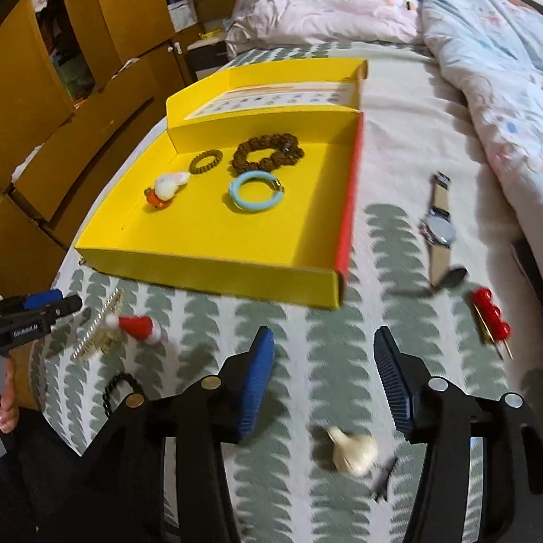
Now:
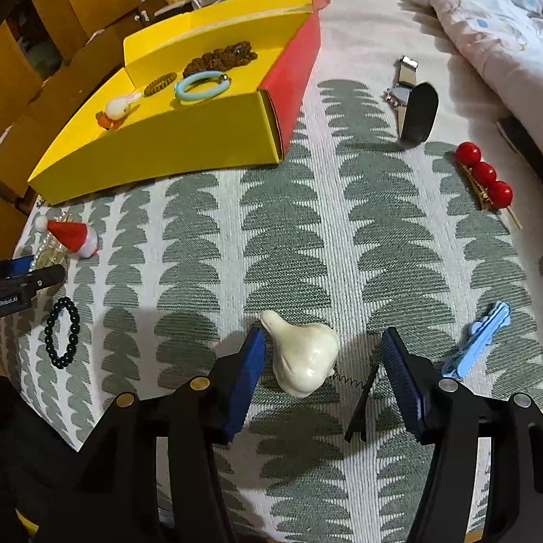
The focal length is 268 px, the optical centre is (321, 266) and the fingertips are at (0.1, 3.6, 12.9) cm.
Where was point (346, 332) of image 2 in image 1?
[380, 437]
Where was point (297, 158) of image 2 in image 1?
[350, 301]
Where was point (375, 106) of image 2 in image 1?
[413, 242]
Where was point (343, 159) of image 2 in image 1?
[387, 305]
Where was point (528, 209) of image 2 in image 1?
[523, 334]
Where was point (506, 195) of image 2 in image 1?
[505, 333]
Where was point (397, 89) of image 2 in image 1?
[432, 219]
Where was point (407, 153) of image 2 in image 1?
[435, 298]
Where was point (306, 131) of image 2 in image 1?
[357, 271]
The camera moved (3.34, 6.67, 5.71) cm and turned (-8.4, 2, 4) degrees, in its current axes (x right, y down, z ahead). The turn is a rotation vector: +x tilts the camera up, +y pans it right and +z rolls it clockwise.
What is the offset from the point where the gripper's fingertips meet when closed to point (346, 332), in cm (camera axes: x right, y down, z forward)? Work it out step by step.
Match in image 1: (380, 437)
Lens distortion: too large to triangulate
Estimated depth: about 13.0 cm
Right of the camera = (x - centre x) * depth / focal length = (346 - 321) * 13.0 / 268 = 1.2 cm
Down from the camera = (y - centre y) * depth / focal length = (332 - 266) * 13.0 / 268 = 3.2 cm
From the fingertips = (right, down, depth) - fingertips = (1.2, 3.2, 13.0) - (0.1, 3.6, 12.9) = (1.1, -0.4, 0.1) cm
Would closing now pinch that exact spot? yes
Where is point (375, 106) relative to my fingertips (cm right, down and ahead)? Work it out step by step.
Match in image 1: (413, 242)
Lens distortion: too large to triangulate
Estimated depth: about 19.2 cm
Right of the camera: about 4.5 cm
Down from the camera: about -13.3 cm
From the fingertips = (right, down, depth) - fingertips = (4.5, -13.3, 19.2) - (0.1, 3.6, 12.9) = (4.4, -16.9, 6.3) cm
Would closing now pinch that exact spot? no
